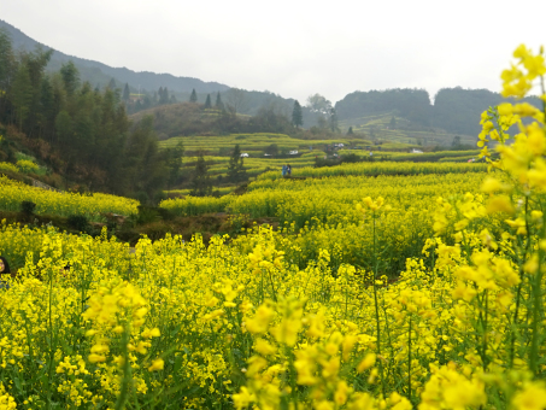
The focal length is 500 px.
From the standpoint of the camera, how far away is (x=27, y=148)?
3630 centimetres

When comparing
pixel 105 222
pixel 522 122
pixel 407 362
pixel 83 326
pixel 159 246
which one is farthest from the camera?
pixel 105 222

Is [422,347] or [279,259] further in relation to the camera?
[279,259]

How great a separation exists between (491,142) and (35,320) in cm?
370

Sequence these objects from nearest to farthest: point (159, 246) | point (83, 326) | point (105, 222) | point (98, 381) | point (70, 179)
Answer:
point (98, 381), point (83, 326), point (159, 246), point (105, 222), point (70, 179)

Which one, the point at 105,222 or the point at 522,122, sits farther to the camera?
the point at 105,222

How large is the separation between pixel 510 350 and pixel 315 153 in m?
60.4

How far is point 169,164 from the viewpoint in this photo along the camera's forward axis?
4058cm

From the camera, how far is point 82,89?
146 feet

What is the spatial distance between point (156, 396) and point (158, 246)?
22.8ft

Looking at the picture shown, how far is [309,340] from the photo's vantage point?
7.29 ft

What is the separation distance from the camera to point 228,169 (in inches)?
1879

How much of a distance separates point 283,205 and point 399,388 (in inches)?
679

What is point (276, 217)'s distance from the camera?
19.9m

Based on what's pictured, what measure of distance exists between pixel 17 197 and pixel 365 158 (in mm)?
36366

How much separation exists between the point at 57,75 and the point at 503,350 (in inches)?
2036

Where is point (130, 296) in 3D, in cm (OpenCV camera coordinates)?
(-56, 36, 186)

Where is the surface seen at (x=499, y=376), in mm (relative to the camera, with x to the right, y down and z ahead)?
(462, 366, 1115)

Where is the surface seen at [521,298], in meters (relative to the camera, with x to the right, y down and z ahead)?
(0.87, 0.35, 1.95)

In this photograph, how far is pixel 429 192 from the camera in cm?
2320

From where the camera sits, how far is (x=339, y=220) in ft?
56.6

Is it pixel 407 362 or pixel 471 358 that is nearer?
pixel 471 358

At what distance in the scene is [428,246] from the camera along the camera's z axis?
3.44 m
